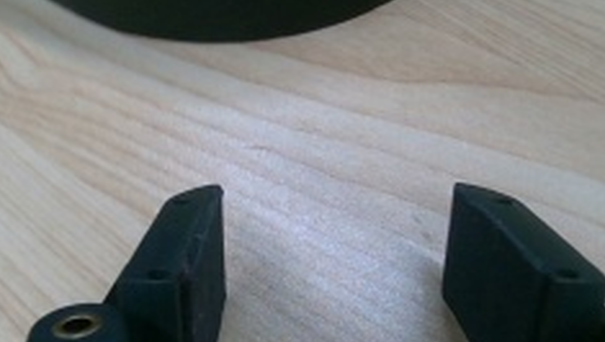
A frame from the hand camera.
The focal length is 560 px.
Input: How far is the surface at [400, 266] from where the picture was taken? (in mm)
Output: 112 mm
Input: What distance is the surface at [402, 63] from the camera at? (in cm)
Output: 14 cm
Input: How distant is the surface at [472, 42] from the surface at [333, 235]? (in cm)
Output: 7 cm
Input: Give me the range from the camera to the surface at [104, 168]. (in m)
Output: 0.13 m
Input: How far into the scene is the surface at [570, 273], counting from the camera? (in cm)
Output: 7 cm
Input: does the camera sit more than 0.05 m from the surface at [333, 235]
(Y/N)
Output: Y
